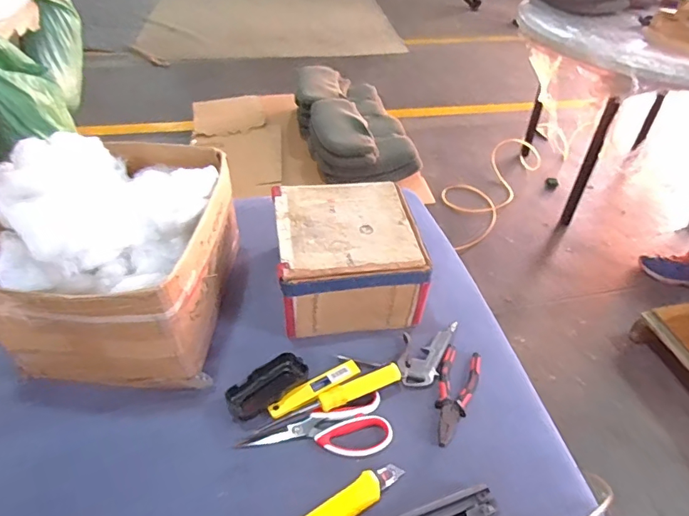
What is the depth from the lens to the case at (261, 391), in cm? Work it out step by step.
Opposite edges: (229, 412), (302, 359)
True span parallel to the image plane: about 12.1 cm
Span in the image = sqrt((302 - 229)^2 + (412 - 359)^2) = 90 px
Focal length: about 470 px
Distance = focal length * true span / span in the image = 470 * 12.1 / 90 = 63.2 cm
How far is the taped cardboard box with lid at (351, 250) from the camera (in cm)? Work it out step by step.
Opposite edges: (277, 265), (431, 265)
True span parallel to the image plane: about 24.4 cm
Span in the image = 431 - 277 = 154 px
Distance = focal length * true span / span in the image = 470 * 24.4 / 154 = 74.5 cm
